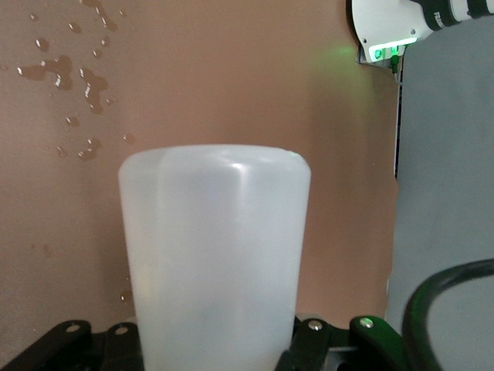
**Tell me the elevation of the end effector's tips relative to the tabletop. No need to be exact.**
about 18 centimetres

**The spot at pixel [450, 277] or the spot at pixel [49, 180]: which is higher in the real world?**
the spot at pixel [450, 277]

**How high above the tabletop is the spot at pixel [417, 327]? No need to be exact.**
about 28 centimetres

